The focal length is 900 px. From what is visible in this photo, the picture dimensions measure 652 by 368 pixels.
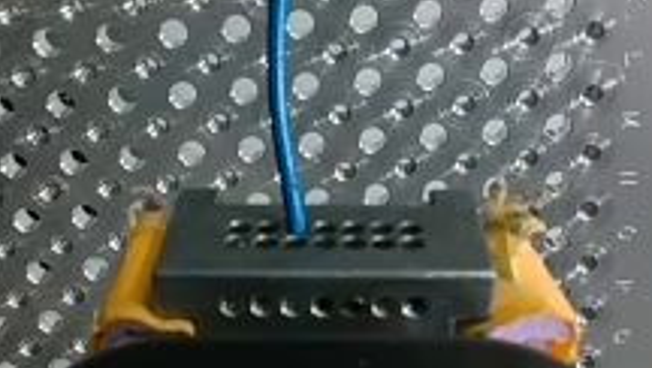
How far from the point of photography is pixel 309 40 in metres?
0.286

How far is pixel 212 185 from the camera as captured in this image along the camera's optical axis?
30.6cm

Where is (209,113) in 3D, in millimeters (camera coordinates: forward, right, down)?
(296, -38, -23)

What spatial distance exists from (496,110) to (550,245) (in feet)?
0.175

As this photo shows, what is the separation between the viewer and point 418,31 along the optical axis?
0.284 m

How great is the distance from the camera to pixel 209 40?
28.7 cm

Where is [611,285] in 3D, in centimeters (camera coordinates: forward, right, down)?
(31.5, 9.9, 3.5)

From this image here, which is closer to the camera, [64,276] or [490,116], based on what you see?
[490,116]

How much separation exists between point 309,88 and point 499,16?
0.209 feet

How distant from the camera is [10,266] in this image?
12.55 inches

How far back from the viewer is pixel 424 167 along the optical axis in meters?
0.301

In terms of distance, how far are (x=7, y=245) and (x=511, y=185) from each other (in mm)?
177

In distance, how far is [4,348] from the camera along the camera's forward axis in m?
0.332

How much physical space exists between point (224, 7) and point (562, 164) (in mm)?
121

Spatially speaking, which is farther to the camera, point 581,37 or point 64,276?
point 64,276

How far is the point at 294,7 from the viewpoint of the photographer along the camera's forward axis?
0.282 meters

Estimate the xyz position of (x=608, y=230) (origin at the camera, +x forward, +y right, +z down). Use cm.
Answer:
(30.7, 9.6, 1.6)

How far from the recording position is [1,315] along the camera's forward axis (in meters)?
0.326

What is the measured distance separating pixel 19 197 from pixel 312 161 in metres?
0.101
